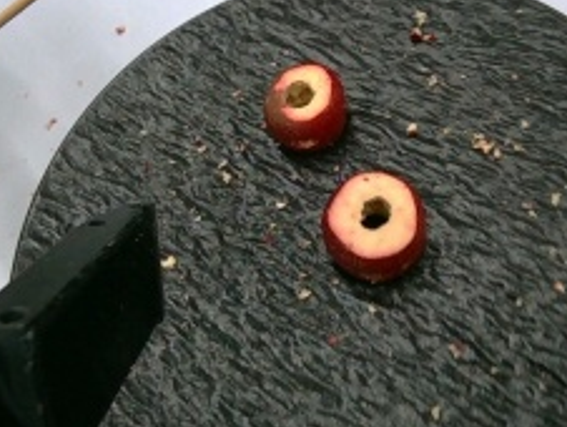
**Question:** How wide is the cored fruit at (x=307, y=96), so I know how far to open the claw? A rough figure will do.
**Answer:** Approx. 3 centimetres

**Question:** Say the depth of the round black textured plate. A rough figure will do.
**Answer:** Approx. 15 centimetres

**Question:** Where along the depth axis is the cored fruit at (x=307, y=96), counting from the camera? A rough figure will do.
**Answer:** Approx. 19 centimetres

